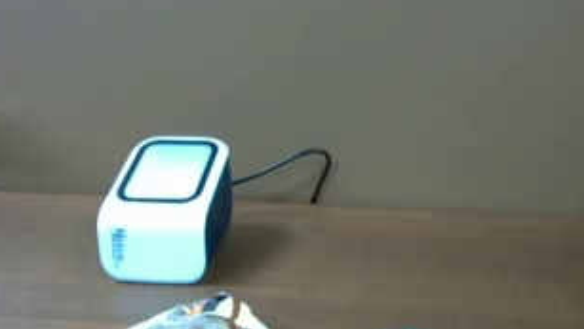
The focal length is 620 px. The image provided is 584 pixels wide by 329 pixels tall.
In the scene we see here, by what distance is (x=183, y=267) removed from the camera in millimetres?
499

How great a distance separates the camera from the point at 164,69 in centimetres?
63.2

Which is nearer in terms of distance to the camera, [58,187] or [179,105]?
[179,105]

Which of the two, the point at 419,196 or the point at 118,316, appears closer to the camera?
the point at 118,316

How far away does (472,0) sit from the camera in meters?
0.54

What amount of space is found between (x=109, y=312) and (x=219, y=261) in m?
0.10

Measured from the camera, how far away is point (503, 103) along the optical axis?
1.844 ft

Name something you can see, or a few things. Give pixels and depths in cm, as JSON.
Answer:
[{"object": "plain brownish wall", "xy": [560, 42], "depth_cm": 53.2}]

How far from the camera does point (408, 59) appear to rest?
57.0 centimetres

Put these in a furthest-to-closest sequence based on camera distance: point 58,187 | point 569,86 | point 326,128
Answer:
point 58,187 > point 326,128 > point 569,86

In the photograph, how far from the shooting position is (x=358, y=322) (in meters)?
0.44

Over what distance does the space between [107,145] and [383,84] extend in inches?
11.73

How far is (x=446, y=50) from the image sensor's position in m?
0.56

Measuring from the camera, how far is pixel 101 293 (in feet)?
1.64

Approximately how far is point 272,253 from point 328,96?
0.16m

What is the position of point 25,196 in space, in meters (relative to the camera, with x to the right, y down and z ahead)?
(-0.285, 0.037, 0.703)

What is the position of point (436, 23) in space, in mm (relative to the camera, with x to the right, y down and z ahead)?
(130, -125, 553)

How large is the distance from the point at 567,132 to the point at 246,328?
355 mm
